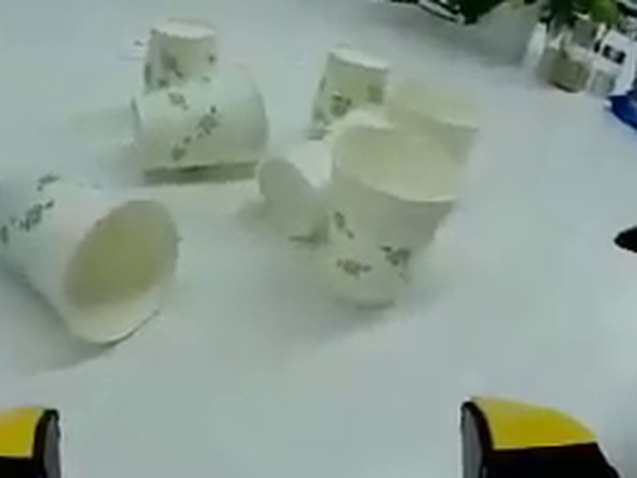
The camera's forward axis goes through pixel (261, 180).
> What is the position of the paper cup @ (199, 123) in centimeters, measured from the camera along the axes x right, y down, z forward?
(-3.9, -3.2, 34.5)
